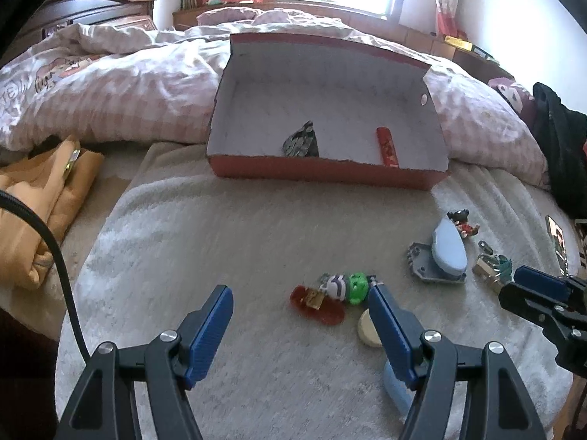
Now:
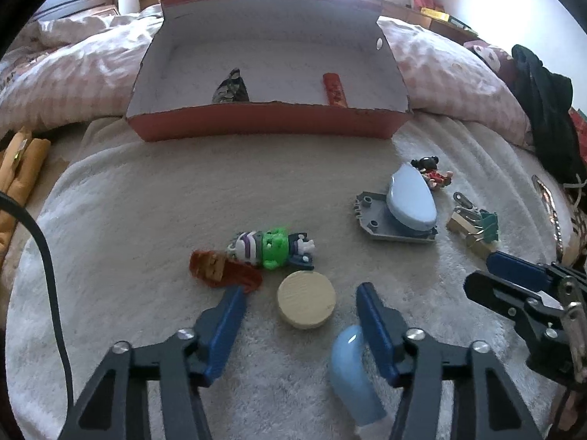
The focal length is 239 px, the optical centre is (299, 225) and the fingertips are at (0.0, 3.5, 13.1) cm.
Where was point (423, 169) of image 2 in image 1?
[457, 222]
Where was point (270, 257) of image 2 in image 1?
[355, 296]
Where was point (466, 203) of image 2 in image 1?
[488, 250]
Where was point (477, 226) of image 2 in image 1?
[496, 269]
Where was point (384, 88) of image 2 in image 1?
[425, 142]
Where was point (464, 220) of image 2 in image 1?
[486, 264]
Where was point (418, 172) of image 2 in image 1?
[454, 224]
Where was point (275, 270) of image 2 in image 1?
[357, 305]
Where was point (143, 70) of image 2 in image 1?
[217, 108]
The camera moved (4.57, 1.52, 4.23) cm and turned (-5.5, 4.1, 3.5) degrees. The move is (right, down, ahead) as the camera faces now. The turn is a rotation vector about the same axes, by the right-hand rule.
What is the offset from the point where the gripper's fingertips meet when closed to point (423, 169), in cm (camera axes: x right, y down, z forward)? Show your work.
In image 1: (457, 222)
Lens distortion: too large to triangulate
Depth by eye ≈ 19.5 cm
Right of the camera ≈ 11.4 cm
Down from the camera ≈ -5.2 cm
From the fingertips = (right, down, depth) − fingertips = (11.4, -5.2, 19.5) − (0.0, 3.5, 13.1) = (11.4, -8.7, 6.4) cm
Is that point where the fingertips would close? no
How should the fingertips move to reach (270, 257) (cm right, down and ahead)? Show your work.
In image 1: (355, 296)
Lens distortion: small
Corrected for the turn = (355, 296) rotated by (5.5, -4.1, -3.5) degrees = (340, 268)
Disparity in x = 340 − 270 = 70 px
Pixels from centre = 340 − 299 = 41 px
Depth = (focal length × move right − pixels from centre × move ahead) / disparity = (239 × 4.57 − 41 × 4.23) / 70 = (1092.23 − 173.43) / 70 = 918.8 / 70 = 13.1 cm
Right of the camera = (x − centre x) × depth / focal length = (270 − 299) × 13.1 / 239 = -1.6 cm
Down from the camera = (y − centre y) × depth / focal length = (257 − 225) × 13.1 / 239 = 1.8 cm
From the fingertips = (right, down, depth) − fingertips = (-1.6, 1.8, 13.1) − (0.0, 3.5, 13.1) = (-1.6, -1.7, 0.0) cm
Is that point where the fingertips would close? maybe
